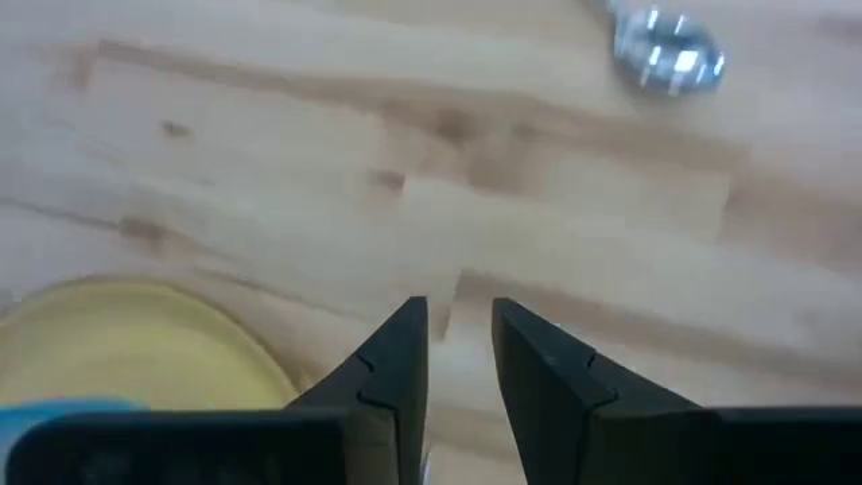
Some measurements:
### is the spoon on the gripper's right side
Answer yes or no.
yes

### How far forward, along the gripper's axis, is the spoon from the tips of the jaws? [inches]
about 7.7 inches

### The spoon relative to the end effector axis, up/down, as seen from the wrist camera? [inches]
up: 2.7 inches

